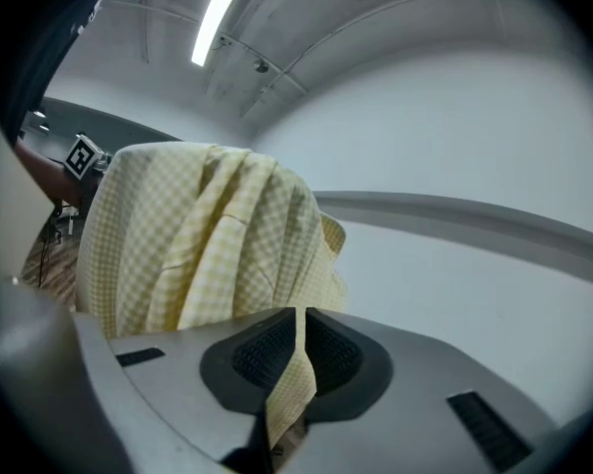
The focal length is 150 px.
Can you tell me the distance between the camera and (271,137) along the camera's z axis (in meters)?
2.12

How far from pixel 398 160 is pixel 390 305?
79.5cm

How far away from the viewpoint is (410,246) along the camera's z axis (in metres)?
0.66

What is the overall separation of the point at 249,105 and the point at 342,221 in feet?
9.98

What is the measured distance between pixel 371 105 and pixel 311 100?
1039 millimetres

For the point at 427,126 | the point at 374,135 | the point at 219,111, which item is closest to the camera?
the point at 427,126

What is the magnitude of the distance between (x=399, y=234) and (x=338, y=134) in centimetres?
91.3

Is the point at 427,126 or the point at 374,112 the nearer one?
the point at 427,126

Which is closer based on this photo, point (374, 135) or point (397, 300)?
point (397, 300)

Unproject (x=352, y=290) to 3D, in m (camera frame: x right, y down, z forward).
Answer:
(0.346, 0.335, 0.868)

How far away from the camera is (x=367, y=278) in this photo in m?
0.81

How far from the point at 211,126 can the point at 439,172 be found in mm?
3682

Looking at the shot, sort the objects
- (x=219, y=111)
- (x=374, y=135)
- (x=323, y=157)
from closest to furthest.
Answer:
(x=374, y=135) < (x=323, y=157) < (x=219, y=111)

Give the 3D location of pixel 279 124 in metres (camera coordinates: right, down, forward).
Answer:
(-0.292, -1.768, 2.036)

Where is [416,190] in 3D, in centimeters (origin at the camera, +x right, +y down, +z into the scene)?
(57.8, -22.6, 58.7)

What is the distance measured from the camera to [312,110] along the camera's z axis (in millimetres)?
1421

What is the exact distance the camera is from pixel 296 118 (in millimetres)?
1672

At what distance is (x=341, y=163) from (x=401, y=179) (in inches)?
17.93

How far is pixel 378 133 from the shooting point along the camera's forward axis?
0.78m

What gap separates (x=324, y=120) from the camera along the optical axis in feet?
3.99

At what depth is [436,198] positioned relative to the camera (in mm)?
515

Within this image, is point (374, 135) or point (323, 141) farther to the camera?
point (323, 141)

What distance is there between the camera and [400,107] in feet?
2.19
